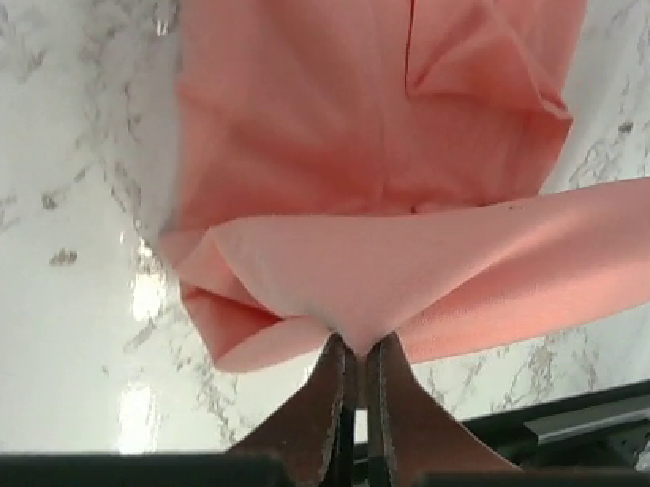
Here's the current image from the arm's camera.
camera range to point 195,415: 33.1 centimetres
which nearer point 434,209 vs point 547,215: Point 547,215
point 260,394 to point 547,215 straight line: 21.0 centimetres
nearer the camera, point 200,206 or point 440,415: Point 440,415
